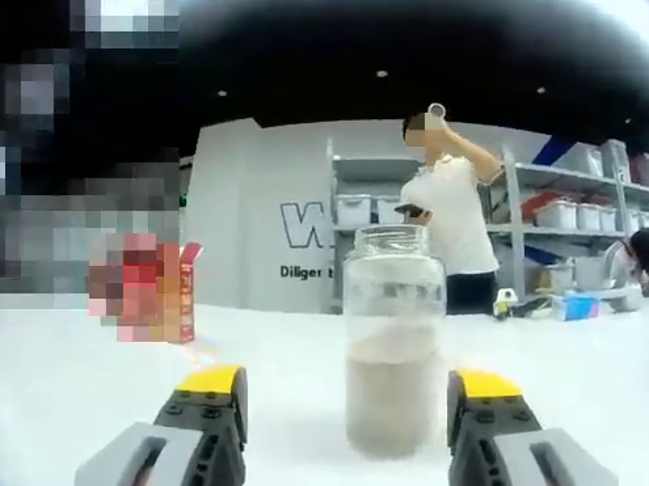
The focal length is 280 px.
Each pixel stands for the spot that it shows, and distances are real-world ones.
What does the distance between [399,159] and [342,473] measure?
217.0 cm

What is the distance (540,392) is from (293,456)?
0.864 ft

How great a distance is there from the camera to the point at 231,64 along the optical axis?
202.6 cm

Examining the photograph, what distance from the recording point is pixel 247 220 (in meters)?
2.861

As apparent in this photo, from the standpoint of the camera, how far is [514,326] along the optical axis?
56.2cm

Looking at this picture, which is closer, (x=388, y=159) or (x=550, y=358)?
(x=550, y=358)

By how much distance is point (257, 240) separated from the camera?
2.817 m

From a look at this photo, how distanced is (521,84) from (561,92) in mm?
520

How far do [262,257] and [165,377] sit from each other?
8.392 ft

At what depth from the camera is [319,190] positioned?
277.1 centimetres

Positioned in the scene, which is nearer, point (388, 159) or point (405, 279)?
point (405, 279)

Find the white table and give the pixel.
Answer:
(46,388)

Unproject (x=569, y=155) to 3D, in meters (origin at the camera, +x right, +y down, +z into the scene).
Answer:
(2.956, -1.096, 2.257)

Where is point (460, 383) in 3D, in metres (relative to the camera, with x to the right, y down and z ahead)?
(0.050, 0.053, 0.085)

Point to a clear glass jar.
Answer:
[391,355]

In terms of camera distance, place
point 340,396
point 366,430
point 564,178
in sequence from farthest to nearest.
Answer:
1. point 564,178
2. point 340,396
3. point 366,430

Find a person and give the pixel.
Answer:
(451, 224)

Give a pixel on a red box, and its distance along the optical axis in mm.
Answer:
(184,292), 444 mm

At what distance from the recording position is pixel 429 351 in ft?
0.534

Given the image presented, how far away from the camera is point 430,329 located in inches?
6.48

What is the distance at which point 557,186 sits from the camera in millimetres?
2067
